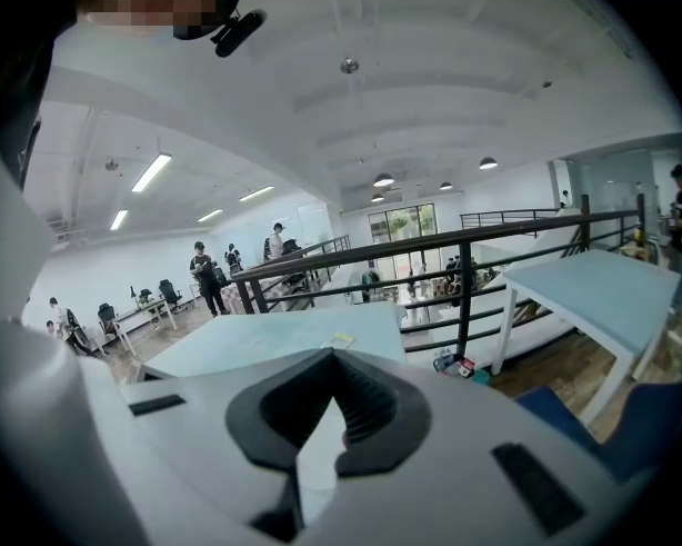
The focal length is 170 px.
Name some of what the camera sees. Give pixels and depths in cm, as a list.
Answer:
- railing [468, 238]: 78.6 cm

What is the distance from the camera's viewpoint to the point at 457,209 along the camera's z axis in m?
5.326

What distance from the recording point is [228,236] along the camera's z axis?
4669 mm

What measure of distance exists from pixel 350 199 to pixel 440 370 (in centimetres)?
596.5

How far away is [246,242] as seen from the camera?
466.0 centimetres

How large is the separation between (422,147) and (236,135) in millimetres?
5027

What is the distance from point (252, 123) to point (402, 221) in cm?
543.2

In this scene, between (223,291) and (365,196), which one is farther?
(365,196)

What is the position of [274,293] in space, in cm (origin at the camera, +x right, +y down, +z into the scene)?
(-74.0, 22.7, 180.1)

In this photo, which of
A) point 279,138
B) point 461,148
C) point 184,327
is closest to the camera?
point 279,138

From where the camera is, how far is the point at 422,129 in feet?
10.273

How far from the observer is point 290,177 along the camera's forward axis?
87.10 inches

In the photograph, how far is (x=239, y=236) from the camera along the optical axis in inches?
183.34

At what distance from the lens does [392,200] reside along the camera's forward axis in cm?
567.3

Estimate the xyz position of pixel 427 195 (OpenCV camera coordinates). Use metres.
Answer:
(3.166, -2.834, 5.441)

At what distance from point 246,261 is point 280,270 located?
4470 mm

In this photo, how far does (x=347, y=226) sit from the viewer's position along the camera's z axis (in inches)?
231.95

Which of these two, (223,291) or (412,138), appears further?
(412,138)
